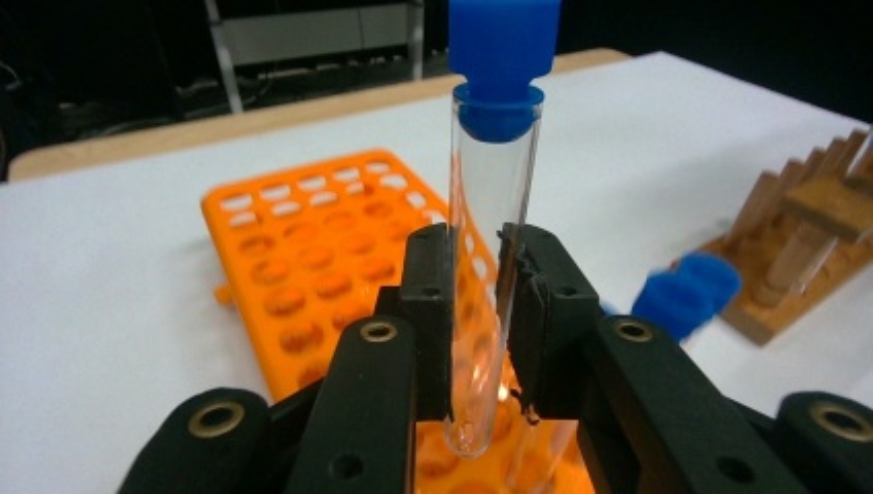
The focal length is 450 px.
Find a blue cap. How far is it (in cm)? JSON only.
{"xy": [501, 29], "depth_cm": 5.5}
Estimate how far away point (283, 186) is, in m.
0.275
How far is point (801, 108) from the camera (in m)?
0.543
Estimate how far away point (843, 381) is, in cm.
24.0
